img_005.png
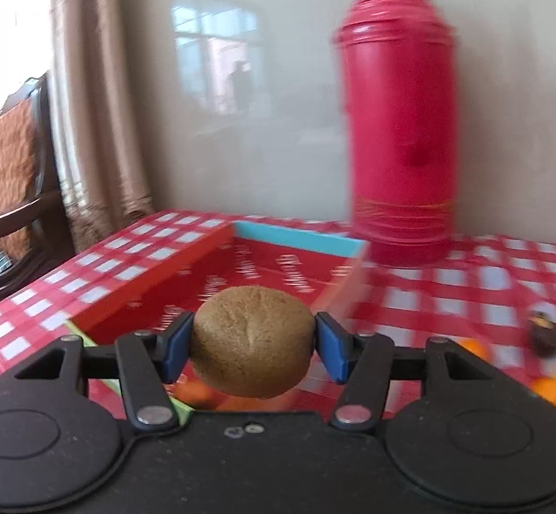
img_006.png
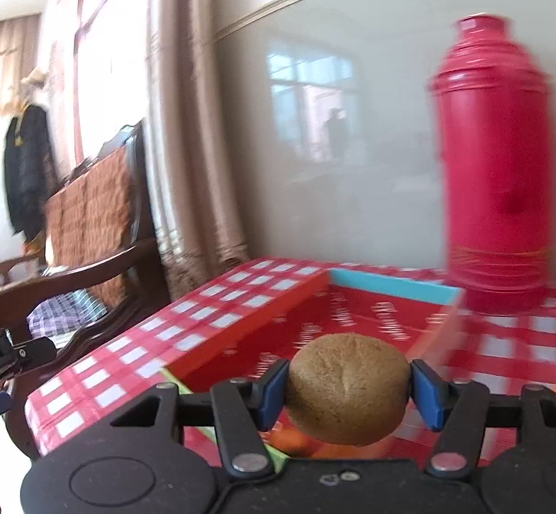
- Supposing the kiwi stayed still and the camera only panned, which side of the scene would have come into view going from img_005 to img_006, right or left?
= left
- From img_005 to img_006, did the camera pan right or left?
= left
